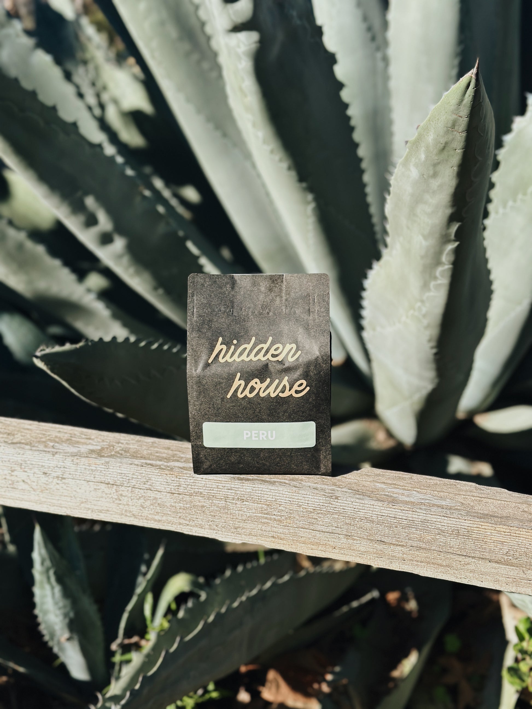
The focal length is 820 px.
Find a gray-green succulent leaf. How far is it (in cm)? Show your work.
Pixel: (432, 268)
Opposite edges: (409, 444), (477, 67)
Span in pixels = √((477 − 409)² + (444 − 67)²) = 383 px
Actual span ≈ 44.2 cm
Depth = focal length × actual span ÷ span in pixels = 820 × 44.2 ÷ 383 = 94.6 cm
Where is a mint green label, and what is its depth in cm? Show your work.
Pixel: (259, 435)
Opposite edges: (203, 435), (315, 434)
Span in pixels = √((315 − 203)² + (435 − 434)²) = 112 px
Actual span ≈ 11.4 cm
Depth = focal length × actual span ÷ span in pixels = 820 × 11.4 ÷ 112 = 83.5 cm
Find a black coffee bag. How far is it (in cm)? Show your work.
Pixel: (259, 373)
Opposite edges: (256, 275), (263, 472)
Span in pixels = √((263 − 256)² + (472 − 275)²) = 197 px
Actual span ≈ 19.9 cm
Depth = focal length × actual span ÷ span in pixels = 820 × 19.9 ÷ 197 = 82.8 cm
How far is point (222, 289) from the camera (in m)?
0.833
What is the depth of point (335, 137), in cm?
116.3
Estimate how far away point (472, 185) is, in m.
0.822
